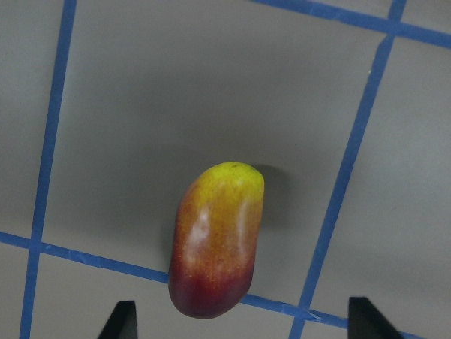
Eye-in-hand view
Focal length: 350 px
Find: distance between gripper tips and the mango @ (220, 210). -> 7.9 cm
